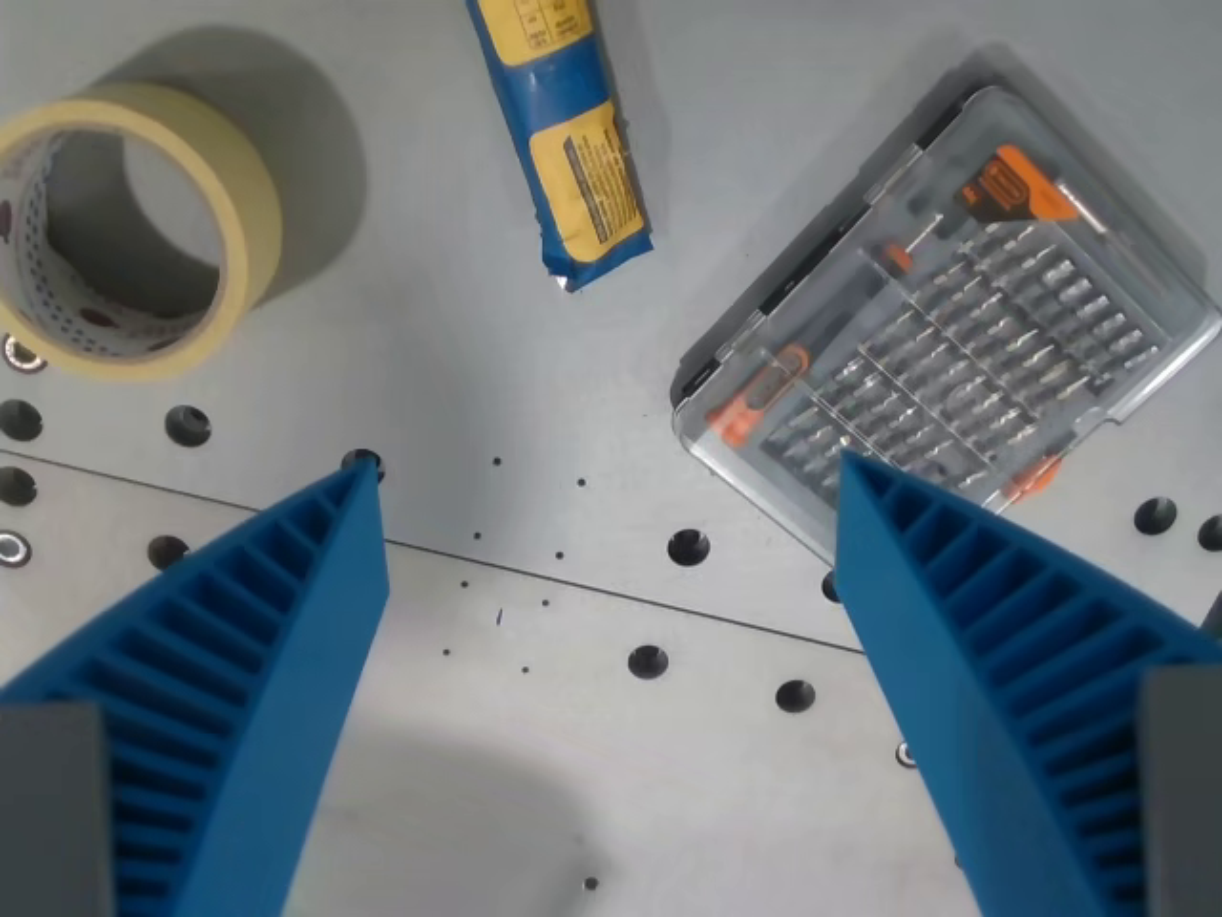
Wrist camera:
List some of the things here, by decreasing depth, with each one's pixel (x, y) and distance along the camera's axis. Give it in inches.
1. clear screwdriver bit case: [991, 302]; 16.9 in
2. masking tape roll: [44, 304]; 16.2 in
3. blue yellow snack bar: [547, 73]; 15.1 in

